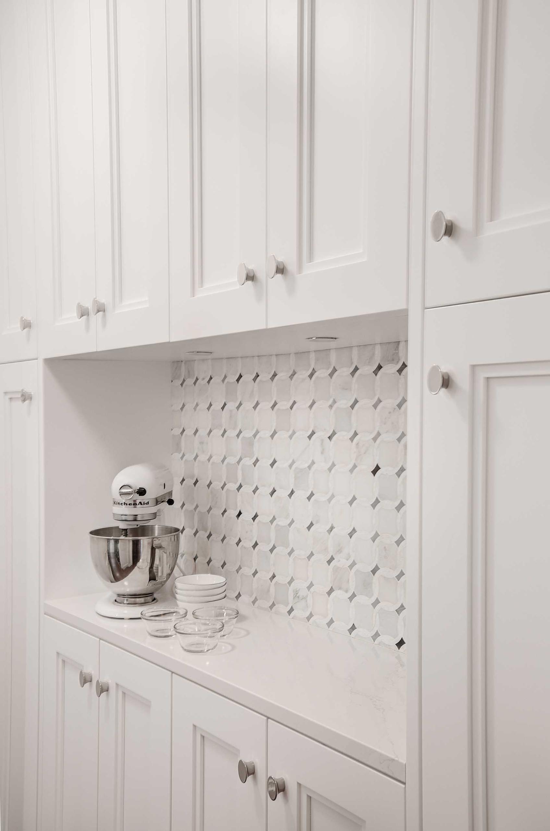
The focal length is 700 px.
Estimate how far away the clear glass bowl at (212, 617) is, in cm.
164.1
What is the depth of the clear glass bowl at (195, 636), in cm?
152.1
